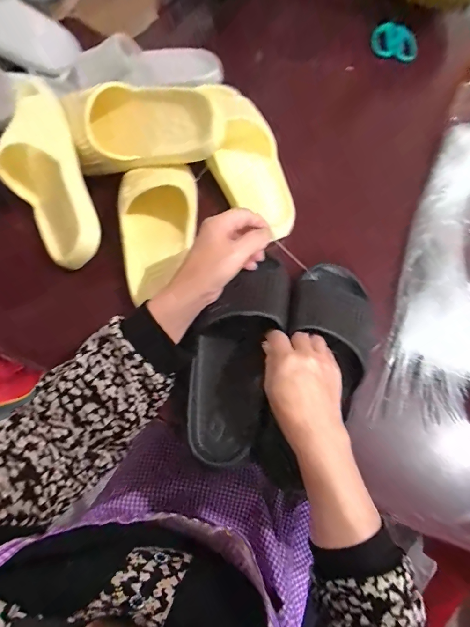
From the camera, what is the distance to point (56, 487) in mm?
325

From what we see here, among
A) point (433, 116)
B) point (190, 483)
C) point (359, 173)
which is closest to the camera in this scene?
point (190, 483)

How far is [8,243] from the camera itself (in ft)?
1.726

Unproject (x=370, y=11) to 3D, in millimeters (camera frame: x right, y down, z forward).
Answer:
(297, -645, 804)

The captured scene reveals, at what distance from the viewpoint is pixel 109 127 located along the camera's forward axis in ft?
1.717

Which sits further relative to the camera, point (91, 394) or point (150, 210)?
point (150, 210)

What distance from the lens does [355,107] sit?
963 mm

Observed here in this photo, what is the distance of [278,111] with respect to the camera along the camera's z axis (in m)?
0.999

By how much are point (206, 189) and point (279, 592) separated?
589 millimetres

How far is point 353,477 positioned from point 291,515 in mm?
325

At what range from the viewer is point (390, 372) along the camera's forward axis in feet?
1.349

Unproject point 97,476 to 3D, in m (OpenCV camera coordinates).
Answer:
(-0.153, 0.183, 0.379)

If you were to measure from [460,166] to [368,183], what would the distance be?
0.537 metres

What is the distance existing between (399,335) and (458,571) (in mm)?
883

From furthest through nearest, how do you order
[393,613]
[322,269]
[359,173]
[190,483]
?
1. [359,173]
2. [190,483]
3. [322,269]
4. [393,613]

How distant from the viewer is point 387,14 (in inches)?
31.43

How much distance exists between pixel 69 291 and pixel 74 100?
26.4cm

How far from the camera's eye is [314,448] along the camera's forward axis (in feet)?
1.059

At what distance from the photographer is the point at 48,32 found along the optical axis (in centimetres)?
68.3

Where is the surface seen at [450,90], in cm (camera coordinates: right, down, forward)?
(51.8, -53.0, 86.4)

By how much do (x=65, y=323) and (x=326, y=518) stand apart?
50.3 centimetres

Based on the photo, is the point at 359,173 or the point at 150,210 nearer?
the point at 150,210

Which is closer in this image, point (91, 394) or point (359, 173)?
point (91, 394)
